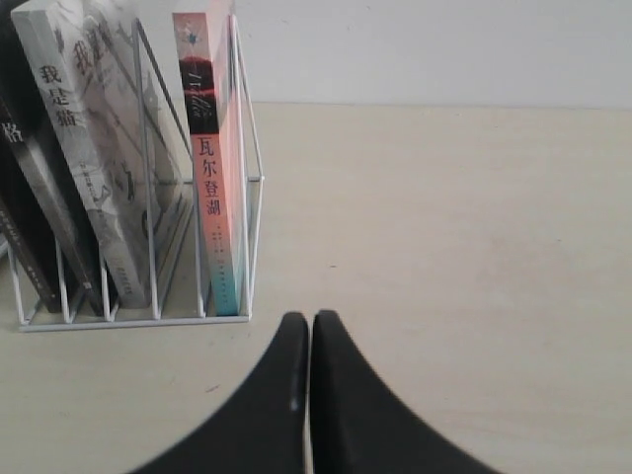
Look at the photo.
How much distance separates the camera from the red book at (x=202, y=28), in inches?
9.3
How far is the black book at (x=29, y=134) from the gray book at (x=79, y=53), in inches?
2.1
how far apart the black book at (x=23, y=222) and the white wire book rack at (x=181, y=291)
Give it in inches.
4.7
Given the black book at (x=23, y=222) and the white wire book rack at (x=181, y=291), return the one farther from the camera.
white wire book rack
